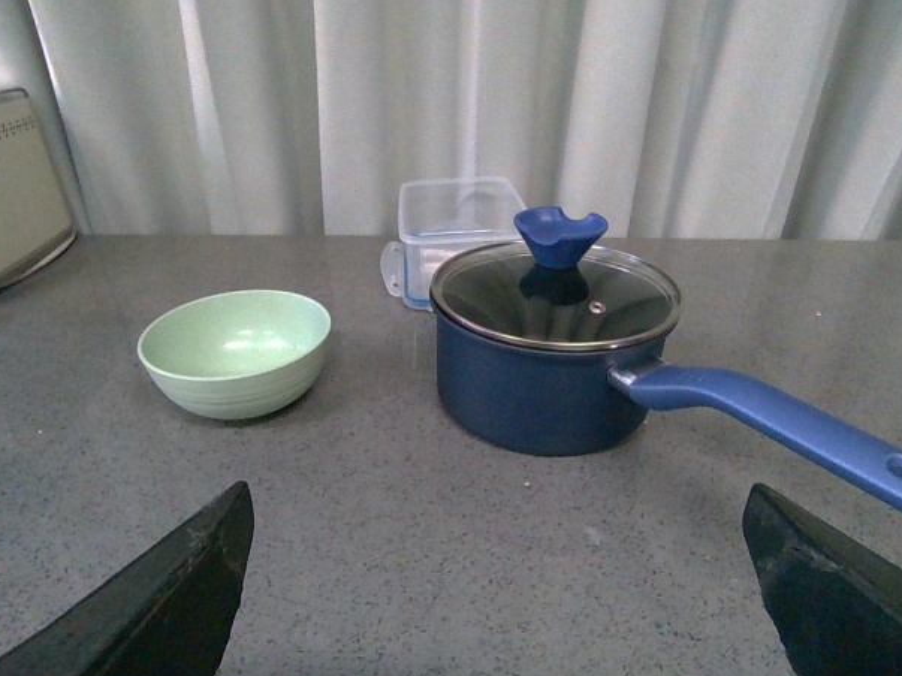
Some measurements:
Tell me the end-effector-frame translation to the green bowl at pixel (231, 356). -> Left by 17.9 cm, then down by 16.8 cm, then forward by 34.7 cm.
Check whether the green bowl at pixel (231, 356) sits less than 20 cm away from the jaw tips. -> No.
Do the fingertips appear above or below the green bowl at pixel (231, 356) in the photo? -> Below.
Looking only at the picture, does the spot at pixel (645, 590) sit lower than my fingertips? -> Yes.
